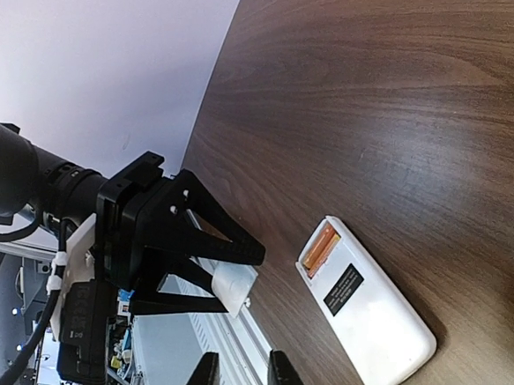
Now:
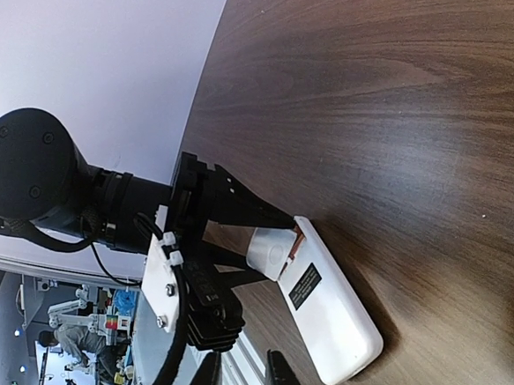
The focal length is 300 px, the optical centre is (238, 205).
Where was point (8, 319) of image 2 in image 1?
[7, 299]
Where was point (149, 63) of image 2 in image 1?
[163, 42]
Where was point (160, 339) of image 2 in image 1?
[164, 330]
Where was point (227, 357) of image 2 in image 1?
[242, 357]
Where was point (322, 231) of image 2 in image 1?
[361, 232]
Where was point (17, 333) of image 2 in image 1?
[15, 311]
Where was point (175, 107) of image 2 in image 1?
[189, 88]
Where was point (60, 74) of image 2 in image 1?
[69, 50]
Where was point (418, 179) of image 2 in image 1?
[474, 186]
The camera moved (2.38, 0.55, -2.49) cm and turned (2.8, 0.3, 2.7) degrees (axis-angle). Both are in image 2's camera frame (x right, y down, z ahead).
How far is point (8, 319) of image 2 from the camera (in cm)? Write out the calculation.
In image 1: (7, 299)
Lens distortion: too large to triangulate
Depth by eye ≈ 329.5 cm
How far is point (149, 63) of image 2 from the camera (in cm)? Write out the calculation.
In image 1: (163, 42)
Lens distortion: too large to triangulate
Depth by eye ≈ 65.7 cm
